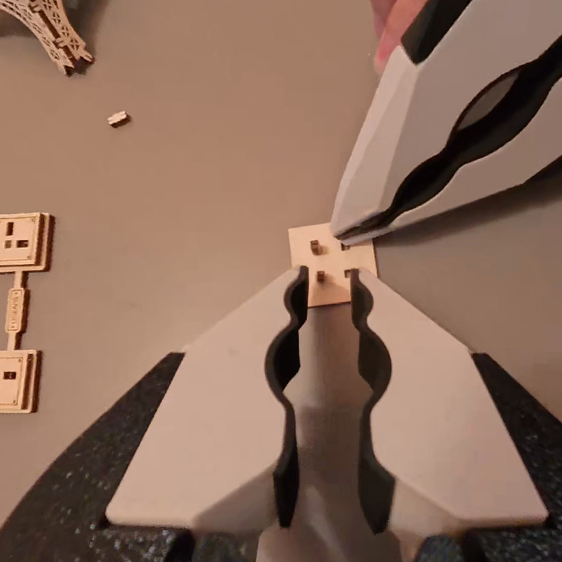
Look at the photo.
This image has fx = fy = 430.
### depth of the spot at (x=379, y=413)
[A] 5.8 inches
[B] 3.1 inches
[B]

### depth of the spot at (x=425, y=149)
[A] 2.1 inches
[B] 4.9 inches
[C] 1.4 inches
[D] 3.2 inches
[B]

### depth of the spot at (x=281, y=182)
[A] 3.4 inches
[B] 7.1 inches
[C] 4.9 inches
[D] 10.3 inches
[B]

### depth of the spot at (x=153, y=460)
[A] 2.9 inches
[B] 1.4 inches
[A]

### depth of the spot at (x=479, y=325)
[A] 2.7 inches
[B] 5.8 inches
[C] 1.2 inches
[B]

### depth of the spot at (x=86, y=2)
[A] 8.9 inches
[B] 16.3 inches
[A]

